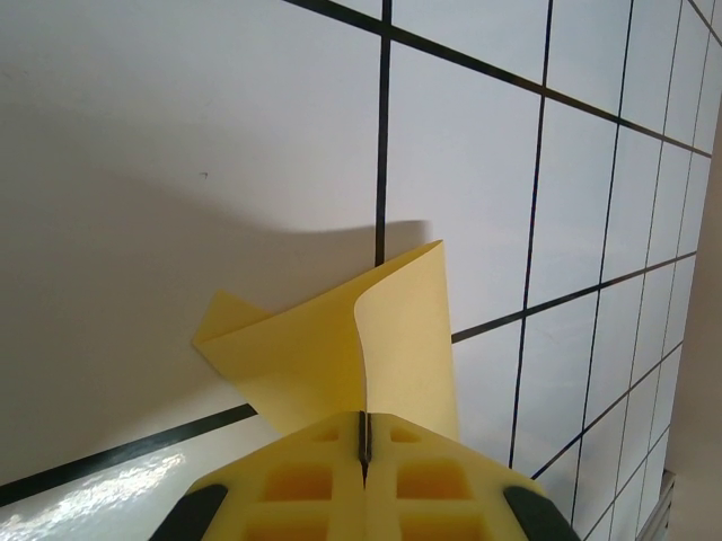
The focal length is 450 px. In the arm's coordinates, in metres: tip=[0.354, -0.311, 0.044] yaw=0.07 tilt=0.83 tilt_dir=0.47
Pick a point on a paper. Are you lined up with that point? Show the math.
Paper: pixel (337, 352)
Spot straight below the gripper: (286, 395)
Error right in the image ≈ 0.015 m
Error up in the image ≈ 0.009 m
Image right, in the arm's axes = (cos(yaw), sin(yaw)) = (cos(0.07), sin(0.07)) = (0.998, 0.070)
Image up, in the arm's axes = (-sin(yaw), cos(yaw)) = (-0.070, 0.998)
Move = error right · image right + error up · image up = 0.015 · (0.998, 0.070) + 0.009 · (-0.070, 0.998) = (0.014, 0.010) m
New position = tip + move = (0.354, -0.311) + (0.014, 0.010) = (0.368, -0.301) m
Length of the move = √(0.014² + 0.010²) = 0.017 m
Lined up (within 0.02 m)? 0.017 < 0.02, so yes
